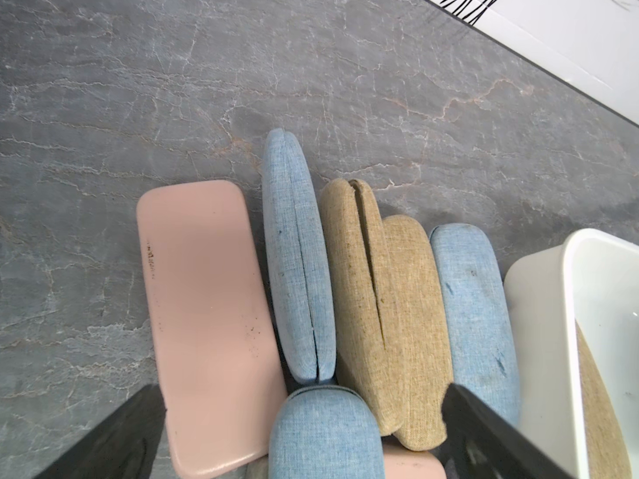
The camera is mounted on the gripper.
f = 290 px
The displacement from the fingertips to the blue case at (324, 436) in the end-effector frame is 1 centimetre right, 7 centimetres down and 3 centimetres forward.
